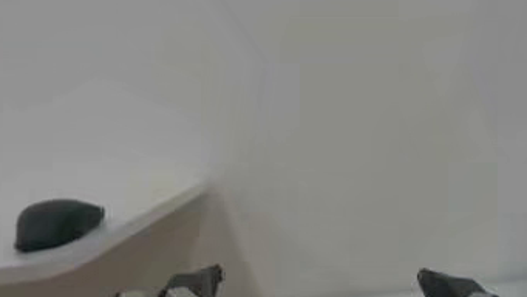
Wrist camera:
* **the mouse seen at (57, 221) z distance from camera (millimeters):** 504
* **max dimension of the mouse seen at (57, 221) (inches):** 4
